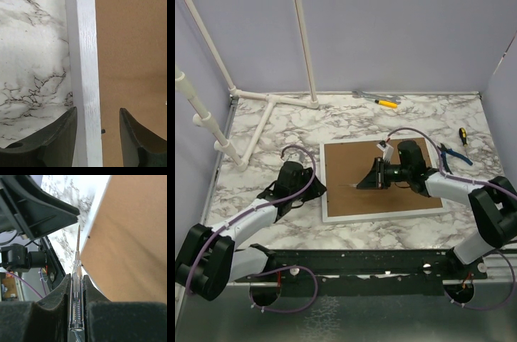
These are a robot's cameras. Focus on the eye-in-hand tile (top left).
The white rail located at (82, 59) lies roughly two inches from the fingertips.
